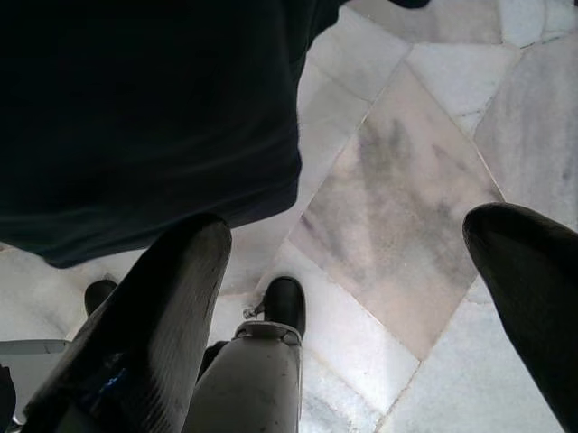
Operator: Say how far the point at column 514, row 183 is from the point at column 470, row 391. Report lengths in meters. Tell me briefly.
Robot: About 0.365 m.
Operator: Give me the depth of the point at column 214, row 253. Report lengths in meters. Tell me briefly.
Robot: Close to 0.094 m.
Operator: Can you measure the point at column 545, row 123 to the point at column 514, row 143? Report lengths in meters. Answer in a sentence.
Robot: I'd say 0.065 m.
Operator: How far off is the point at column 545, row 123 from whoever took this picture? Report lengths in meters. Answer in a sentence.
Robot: That's 0.621 m.
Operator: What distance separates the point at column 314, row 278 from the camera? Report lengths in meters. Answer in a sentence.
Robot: It's 0.622 m away.
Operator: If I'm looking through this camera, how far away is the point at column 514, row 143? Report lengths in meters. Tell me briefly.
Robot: 0.621 m.
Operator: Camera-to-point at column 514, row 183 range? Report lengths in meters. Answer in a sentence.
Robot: The point at column 514, row 183 sits about 0.621 m away.
